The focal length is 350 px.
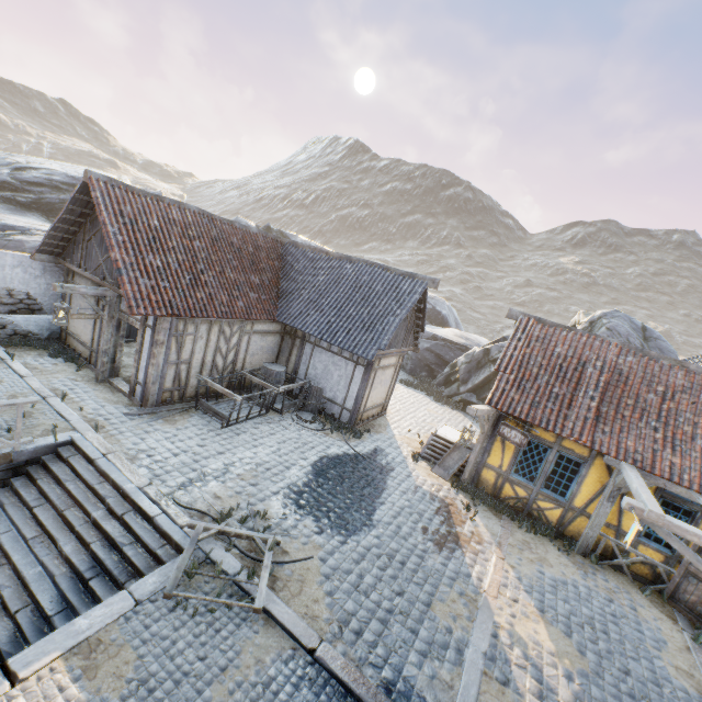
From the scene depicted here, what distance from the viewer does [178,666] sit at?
4652mm

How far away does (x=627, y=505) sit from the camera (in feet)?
22.5

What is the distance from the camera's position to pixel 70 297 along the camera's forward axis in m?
12.1

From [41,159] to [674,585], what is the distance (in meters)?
41.1

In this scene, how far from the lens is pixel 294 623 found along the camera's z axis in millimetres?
5543

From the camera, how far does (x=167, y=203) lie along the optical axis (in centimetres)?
1141

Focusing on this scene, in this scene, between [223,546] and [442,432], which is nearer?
[223,546]

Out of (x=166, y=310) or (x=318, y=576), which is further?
(x=166, y=310)

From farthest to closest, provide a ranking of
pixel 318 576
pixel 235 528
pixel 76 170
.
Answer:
pixel 76 170 → pixel 235 528 → pixel 318 576

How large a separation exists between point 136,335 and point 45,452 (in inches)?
324

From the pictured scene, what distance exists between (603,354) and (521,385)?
8.83 feet

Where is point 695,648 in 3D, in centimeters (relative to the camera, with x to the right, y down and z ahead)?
(745, 643, 758)

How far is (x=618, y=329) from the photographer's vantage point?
16.8 metres

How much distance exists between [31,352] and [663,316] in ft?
310

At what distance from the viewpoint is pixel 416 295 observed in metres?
12.6

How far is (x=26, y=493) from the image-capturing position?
7.32 meters

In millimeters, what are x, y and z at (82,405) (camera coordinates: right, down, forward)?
(-7342, 1486, 9609)

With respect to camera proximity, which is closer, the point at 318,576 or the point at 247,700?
the point at 247,700

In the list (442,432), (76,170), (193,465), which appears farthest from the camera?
(76,170)

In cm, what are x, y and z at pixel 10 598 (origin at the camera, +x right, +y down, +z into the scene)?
(-573, 416, 591)

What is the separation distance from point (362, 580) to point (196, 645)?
3.02m

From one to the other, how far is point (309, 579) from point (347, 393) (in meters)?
7.13

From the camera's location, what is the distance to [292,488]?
8805 millimetres
